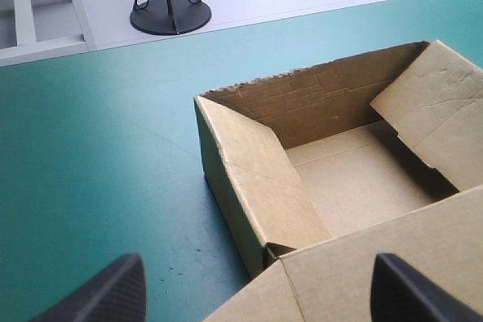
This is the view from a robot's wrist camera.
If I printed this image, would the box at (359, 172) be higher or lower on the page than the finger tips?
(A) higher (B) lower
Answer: (A) higher
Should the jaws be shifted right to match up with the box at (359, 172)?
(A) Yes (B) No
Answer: (A) Yes
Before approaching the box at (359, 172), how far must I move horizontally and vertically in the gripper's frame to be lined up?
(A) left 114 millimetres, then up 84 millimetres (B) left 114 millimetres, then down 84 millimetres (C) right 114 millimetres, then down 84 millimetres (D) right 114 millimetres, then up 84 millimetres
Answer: (C) right 114 millimetres, then down 84 millimetres
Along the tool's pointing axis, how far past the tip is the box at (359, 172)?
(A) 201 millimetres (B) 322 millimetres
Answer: (B) 322 millimetres
